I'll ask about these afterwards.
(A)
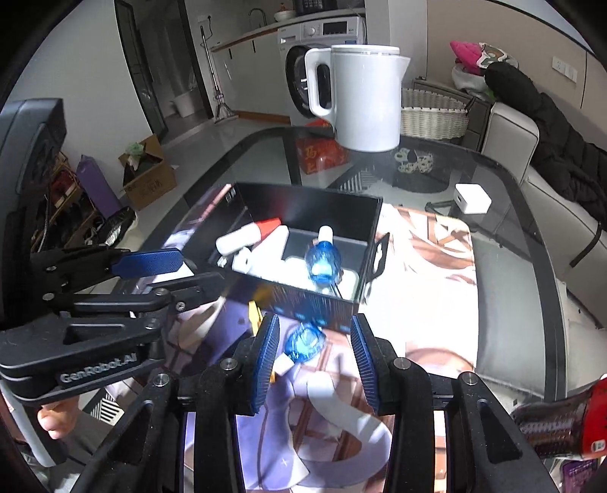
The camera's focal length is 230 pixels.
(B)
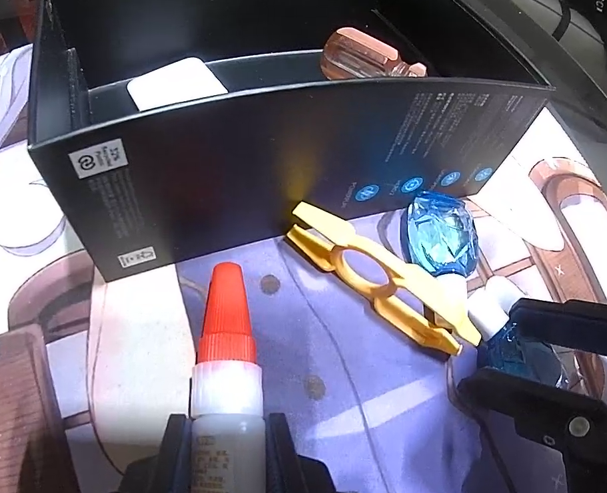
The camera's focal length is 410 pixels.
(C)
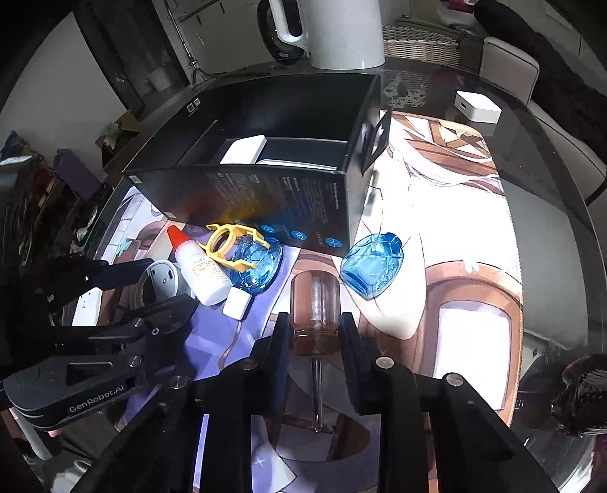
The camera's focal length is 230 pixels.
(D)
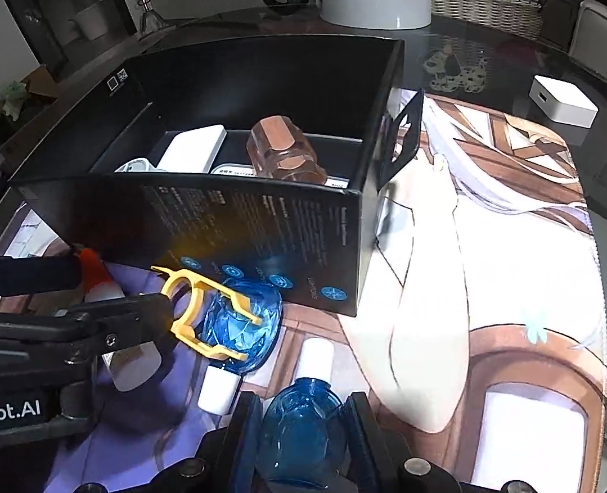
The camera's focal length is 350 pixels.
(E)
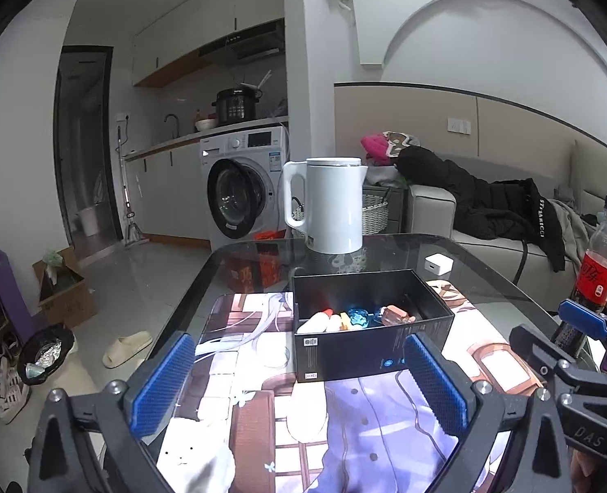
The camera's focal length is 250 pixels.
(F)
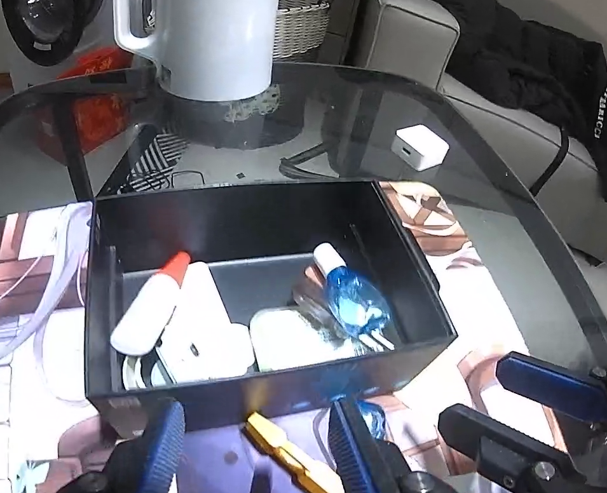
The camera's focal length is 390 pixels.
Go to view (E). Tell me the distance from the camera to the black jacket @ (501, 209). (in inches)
37.7
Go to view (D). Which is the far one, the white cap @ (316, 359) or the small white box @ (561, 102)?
small white box
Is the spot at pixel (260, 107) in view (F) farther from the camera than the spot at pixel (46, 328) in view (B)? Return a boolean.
True
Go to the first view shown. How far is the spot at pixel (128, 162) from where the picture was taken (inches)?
39.0
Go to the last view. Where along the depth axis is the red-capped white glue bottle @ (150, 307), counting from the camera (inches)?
7.7
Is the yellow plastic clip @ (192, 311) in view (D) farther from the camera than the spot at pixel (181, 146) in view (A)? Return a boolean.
False
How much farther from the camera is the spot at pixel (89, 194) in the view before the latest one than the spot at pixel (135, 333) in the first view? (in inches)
93.6
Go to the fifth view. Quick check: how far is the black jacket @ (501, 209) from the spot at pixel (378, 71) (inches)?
48.9
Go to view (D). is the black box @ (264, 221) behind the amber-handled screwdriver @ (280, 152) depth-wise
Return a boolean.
False
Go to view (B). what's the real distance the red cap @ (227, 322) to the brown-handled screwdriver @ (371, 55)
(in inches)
4.8
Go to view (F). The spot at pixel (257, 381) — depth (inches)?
6.0
